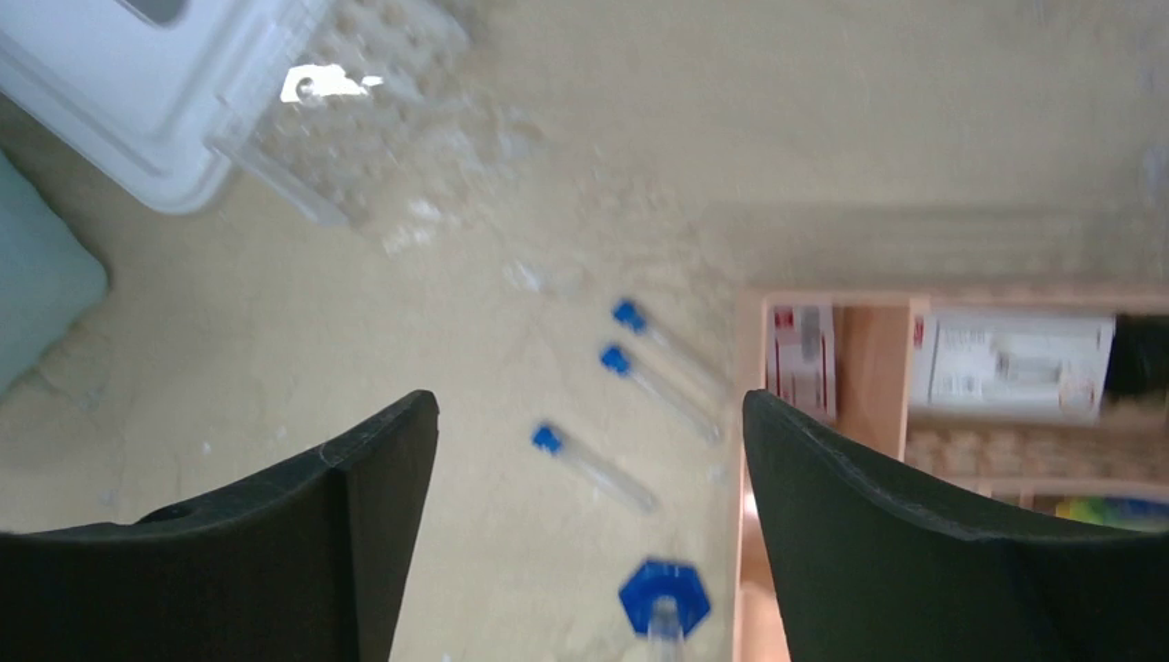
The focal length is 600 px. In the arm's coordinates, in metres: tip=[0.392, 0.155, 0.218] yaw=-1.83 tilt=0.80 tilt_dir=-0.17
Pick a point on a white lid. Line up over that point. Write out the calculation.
White lid: at (135, 75)
Where the gripper would land: (626, 332)
Gap right in the picture: about -0.282 m
Gap up in the picture: about 0.151 m
Picture right, in the arm's axes = (cos(yaw), sin(yaw)) = (cos(-1.83), sin(-1.83)) = (-0.256, -0.967)
Picture up, in the arm's axes = (-sin(yaw), cos(yaw)) = (0.967, -0.256)
Move = gap right * picture right + gap up * picture up = -0.282 * (-0.256, -0.967) + 0.151 * (0.967, -0.256) = (0.218, 0.234) m
New position = tip + move = (0.392, 0.155) + (0.218, 0.234) = (0.610, 0.389) m
Length of the move = sqrt(0.218^2 + 0.234^2) = 0.320 m
Lined up before the move (within 0.02 m)? 0.320 >= 0.02, so no
